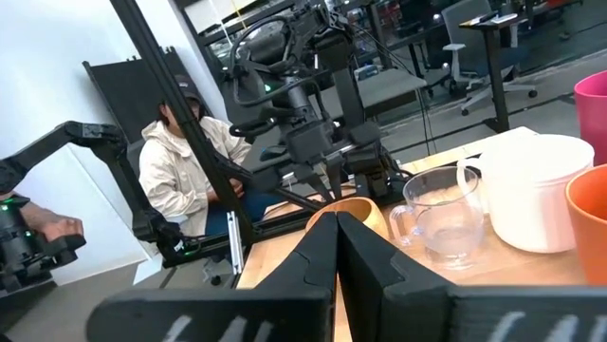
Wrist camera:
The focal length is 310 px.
**If the two vertical halves of the frame changed places, would the orange tumbler seen at (586, 186) be found to the left of the centre line?
a: no b: yes**
b: yes

**Would a leftward sideways sweep of the gripper, in the camera's view, be the direction that could clip the orange tumbler seen at (586, 186)?
a: no b: yes**
a: no

